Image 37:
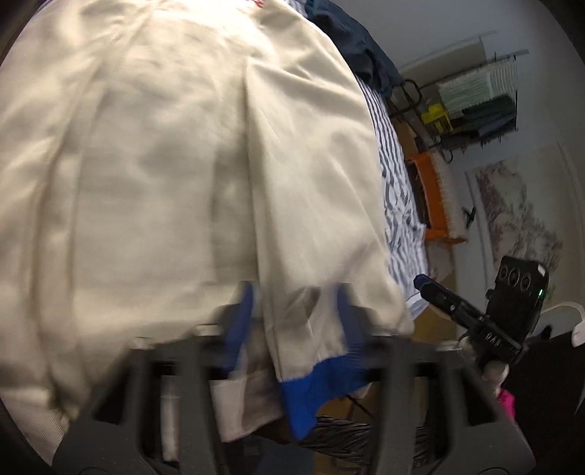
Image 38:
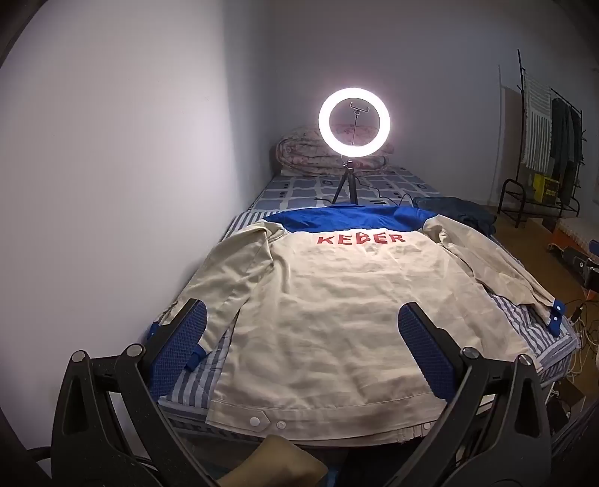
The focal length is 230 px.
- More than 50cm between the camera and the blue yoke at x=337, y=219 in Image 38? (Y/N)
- Y.
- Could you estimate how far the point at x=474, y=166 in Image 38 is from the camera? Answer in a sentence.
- I'd say 185.3cm.
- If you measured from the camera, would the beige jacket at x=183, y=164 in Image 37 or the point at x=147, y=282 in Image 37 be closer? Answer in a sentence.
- The point at x=147, y=282 in Image 37 is nearer the lens.
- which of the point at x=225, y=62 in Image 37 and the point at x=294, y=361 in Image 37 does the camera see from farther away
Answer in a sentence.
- The point at x=225, y=62 in Image 37 lies farther out.
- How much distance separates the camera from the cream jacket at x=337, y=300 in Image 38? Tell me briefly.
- Around 45.2cm.
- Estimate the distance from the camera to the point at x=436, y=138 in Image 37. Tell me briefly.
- 229.2cm.
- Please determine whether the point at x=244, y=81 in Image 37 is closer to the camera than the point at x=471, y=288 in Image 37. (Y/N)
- Y.
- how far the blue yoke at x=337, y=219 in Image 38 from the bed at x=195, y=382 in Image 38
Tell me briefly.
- roughly 63.7cm
